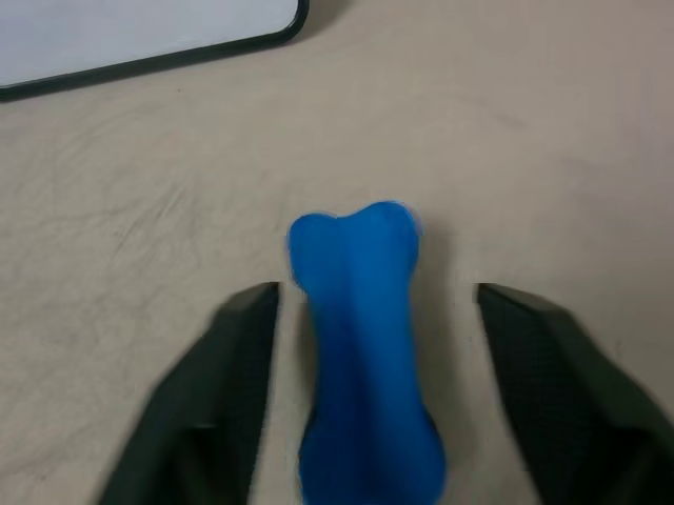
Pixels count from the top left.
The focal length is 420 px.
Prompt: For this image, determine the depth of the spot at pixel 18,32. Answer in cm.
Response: Approximately 13.6 cm.

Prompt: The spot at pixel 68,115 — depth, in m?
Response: 0.153 m from the camera.

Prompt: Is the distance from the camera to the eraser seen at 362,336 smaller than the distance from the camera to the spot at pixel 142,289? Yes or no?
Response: yes

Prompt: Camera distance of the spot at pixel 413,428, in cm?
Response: The camera is 8.9 cm from the spot at pixel 413,428.

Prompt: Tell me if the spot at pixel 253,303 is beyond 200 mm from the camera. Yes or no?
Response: no

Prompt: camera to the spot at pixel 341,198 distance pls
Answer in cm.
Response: Around 13.9 cm.

